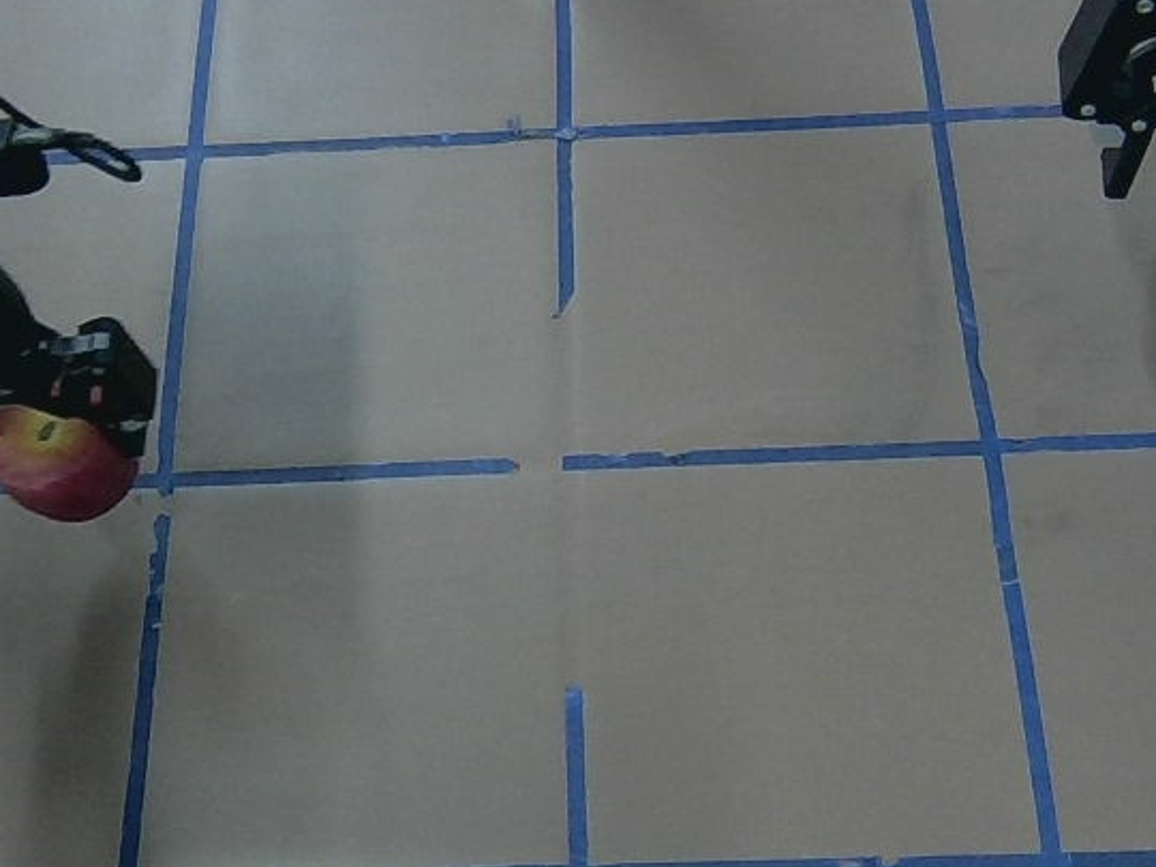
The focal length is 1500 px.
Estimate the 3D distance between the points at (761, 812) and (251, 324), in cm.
43.0
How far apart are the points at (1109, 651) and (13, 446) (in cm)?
59.8
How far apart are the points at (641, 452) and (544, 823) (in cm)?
22.5
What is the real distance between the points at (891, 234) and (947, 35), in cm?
16.1
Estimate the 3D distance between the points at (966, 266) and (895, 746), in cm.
30.9
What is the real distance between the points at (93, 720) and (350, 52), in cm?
48.4
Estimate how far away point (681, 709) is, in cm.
81.9
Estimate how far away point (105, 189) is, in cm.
98.2
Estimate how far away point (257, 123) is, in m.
0.997
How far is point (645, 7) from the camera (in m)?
1.027
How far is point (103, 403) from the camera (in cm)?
74.8
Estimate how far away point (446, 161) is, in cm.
98.1
